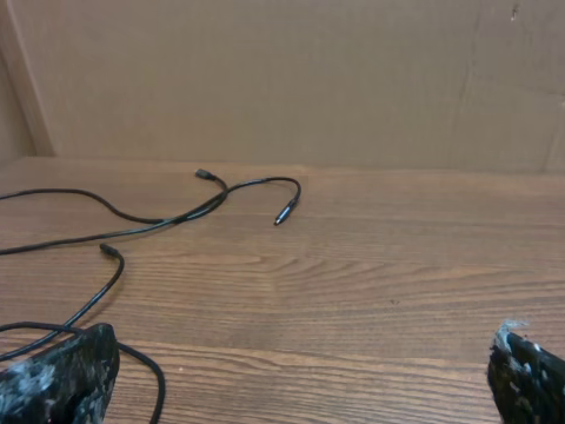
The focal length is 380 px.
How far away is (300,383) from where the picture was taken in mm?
276

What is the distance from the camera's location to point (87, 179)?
61.4 centimetres

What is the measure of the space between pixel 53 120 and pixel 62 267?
1.195ft

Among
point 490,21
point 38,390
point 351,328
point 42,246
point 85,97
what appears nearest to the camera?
point 38,390

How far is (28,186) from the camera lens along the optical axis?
0.602 m

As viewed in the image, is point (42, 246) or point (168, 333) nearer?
point (168, 333)

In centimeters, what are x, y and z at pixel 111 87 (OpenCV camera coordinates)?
(-26.9, -19.6, 62.2)

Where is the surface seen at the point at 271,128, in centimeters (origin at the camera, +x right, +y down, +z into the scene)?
(-1.6, -13.2, 61.1)

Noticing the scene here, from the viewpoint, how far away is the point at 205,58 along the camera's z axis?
22.61 inches

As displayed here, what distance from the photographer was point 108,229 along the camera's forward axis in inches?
18.98

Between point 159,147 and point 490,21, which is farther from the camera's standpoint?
point 159,147

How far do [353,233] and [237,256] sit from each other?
13.6 centimetres

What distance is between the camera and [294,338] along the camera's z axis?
1.030 ft

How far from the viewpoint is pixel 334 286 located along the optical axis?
36.6 centimetres

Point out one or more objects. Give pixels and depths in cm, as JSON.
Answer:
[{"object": "cardboard wall", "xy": [343, 71], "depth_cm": 55.0}]

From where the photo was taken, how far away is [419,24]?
0.504 metres

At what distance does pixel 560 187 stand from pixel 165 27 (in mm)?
614

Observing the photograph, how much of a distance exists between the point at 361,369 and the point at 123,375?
17.9 cm
